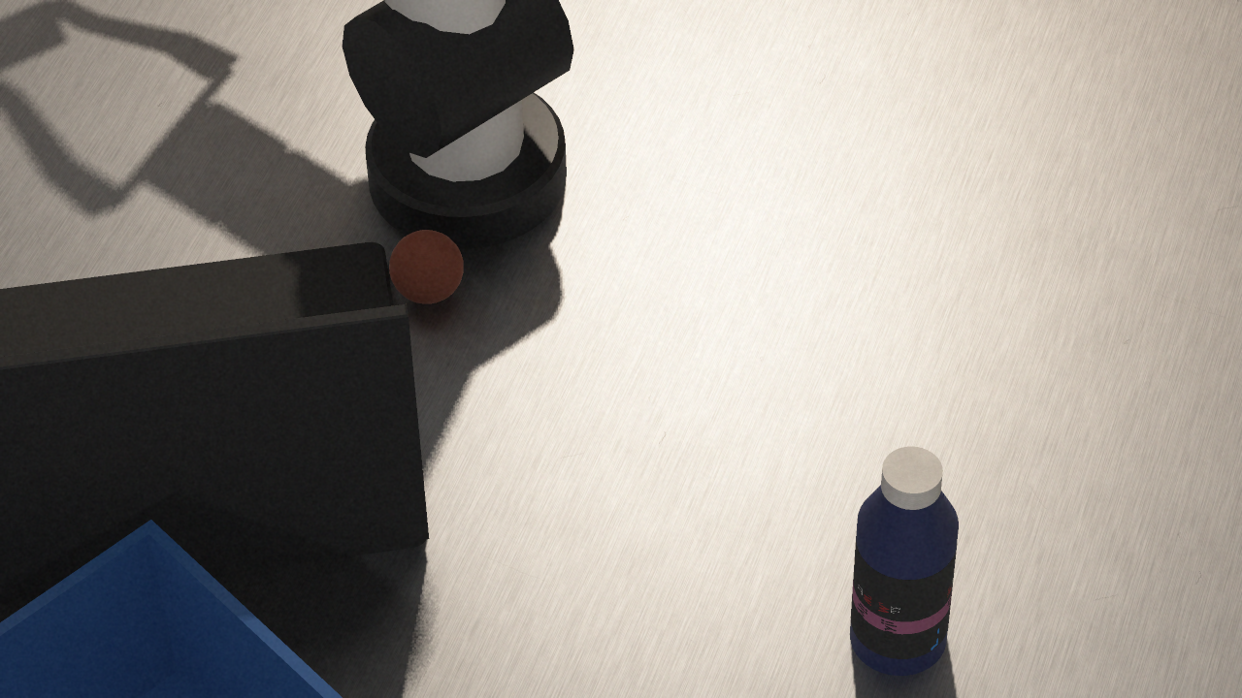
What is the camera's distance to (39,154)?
1.910m

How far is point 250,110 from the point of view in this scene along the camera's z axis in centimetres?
193.2

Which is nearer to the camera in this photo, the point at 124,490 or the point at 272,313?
the point at 124,490

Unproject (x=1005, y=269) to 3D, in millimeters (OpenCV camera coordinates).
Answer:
(224, -47, 1835)

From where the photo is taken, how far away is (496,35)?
1.769 metres

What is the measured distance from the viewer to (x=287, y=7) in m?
1.993

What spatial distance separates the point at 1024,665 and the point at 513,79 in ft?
1.444

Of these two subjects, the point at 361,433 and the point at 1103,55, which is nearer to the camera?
the point at 361,433

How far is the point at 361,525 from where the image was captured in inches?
66.08

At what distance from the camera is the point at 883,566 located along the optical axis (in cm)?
158.1

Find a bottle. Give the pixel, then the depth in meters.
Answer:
(903, 566), 1.575 meters

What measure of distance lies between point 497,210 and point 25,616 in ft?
1.393

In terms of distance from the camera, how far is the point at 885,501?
1.567 metres

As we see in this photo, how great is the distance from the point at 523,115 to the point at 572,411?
20.7 centimetres

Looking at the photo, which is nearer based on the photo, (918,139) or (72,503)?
(72,503)

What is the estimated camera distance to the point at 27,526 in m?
1.629

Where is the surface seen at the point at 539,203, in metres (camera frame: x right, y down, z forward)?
(-0.048, -0.086, 1.846)

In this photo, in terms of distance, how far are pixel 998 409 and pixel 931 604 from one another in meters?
0.194

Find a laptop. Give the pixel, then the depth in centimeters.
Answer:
[209,415], 157.6 centimeters
